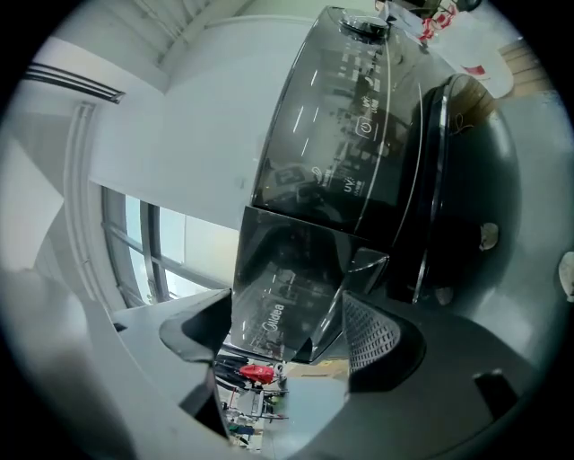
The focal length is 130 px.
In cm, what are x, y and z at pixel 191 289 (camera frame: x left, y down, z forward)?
(137.9, 91.6, 164.8)

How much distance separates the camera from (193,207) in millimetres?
1033

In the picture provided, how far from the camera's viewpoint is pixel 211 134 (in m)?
0.881

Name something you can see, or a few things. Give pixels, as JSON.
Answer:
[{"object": "shiny dark detergent drawer", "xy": [287, 278]}]

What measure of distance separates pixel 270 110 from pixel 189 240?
1626mm

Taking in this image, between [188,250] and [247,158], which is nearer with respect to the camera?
[247,158]

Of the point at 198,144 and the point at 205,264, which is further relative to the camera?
the point at 205,264

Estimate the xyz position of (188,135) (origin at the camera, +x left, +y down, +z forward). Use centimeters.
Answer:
(82.5, -78.0, 87.6)

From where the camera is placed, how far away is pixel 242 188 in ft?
3.250

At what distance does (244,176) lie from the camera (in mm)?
968

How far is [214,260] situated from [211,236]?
0.313 metres

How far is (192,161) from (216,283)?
1.434 metres

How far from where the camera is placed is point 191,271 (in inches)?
62.09

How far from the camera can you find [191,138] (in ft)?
2.907

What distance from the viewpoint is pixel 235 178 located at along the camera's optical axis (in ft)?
3.192

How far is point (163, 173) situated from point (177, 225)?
0.720 m

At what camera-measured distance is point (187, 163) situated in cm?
94.2
